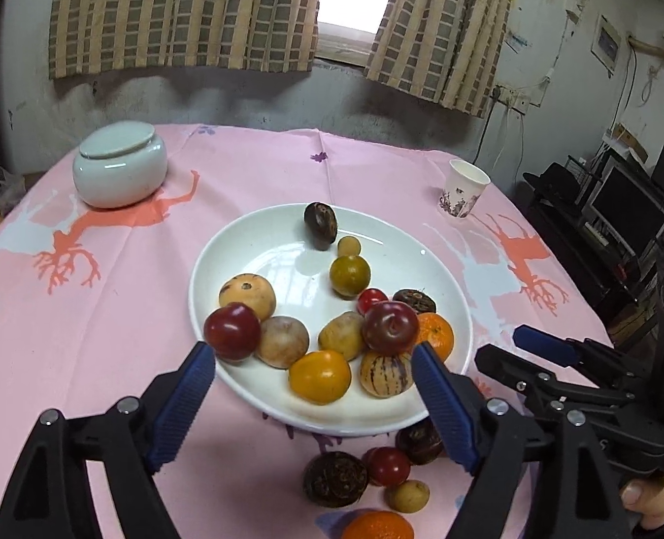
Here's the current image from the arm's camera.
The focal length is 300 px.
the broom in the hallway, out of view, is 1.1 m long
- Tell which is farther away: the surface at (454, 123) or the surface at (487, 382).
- the surface at (454, 123)
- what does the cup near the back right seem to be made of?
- paper, by the look of it
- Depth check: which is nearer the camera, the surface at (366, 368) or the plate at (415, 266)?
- the surface at (366, 368)
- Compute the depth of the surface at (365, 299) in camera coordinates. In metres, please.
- approximately 0.259m
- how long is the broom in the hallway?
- 1.1 m
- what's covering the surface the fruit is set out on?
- it's a pink cloth with a pattern that includes orange and white deer.
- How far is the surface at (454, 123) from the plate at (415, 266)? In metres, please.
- approximately 0.976m
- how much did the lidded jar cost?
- i can't tell the jar's price from a photo.
